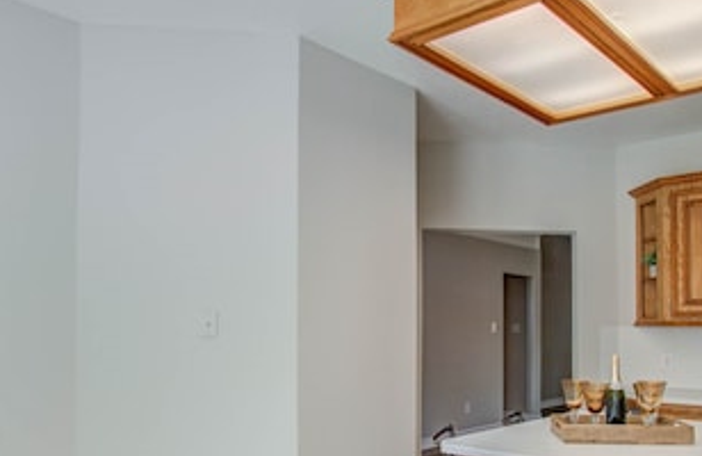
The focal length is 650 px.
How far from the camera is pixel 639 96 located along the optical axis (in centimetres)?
277

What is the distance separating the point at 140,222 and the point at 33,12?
956 millimetres

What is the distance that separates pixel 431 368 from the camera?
655 centimetres

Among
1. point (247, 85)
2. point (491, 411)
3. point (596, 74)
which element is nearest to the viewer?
point (596, 74)

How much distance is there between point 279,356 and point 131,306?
680 millimetres

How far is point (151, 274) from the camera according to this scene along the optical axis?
9.67 feet

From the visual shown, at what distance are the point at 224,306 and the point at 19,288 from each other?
822 millimetres

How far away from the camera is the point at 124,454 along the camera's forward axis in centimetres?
283

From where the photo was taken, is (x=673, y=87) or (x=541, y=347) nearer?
(x=673, y=87)

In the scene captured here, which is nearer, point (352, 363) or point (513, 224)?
point (352, 363)

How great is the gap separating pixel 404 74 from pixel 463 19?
1249 mm

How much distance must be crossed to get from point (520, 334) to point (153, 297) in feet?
20.7

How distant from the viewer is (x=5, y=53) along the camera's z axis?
2893mm

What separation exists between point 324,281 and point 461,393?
14.2 feet

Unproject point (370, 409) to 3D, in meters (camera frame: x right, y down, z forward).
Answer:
(0.11, 0.94, 3.24)

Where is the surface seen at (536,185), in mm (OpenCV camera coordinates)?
(1343, -281, 4672)

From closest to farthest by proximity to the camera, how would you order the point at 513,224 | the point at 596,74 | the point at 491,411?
the point at 596,74, the point at 513,224, the point at 491,411

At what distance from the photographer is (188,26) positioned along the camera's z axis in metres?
3.10

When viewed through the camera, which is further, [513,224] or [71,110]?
[513,224]

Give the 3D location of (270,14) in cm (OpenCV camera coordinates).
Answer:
(-33, -88, 296)

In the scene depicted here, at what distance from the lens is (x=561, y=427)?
211 centimetres

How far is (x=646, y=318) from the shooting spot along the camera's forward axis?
4.14 meters

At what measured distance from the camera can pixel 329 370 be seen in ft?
10.1
